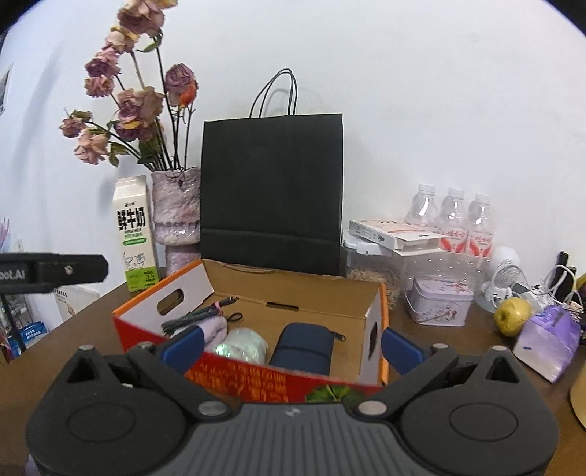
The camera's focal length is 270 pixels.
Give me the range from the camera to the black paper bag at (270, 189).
43.0cm
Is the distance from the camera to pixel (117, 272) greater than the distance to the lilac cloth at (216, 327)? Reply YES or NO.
YES
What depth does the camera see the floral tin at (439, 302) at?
39.8cm
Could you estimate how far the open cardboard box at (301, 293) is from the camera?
45.2cm
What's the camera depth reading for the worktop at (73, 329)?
35.1cm
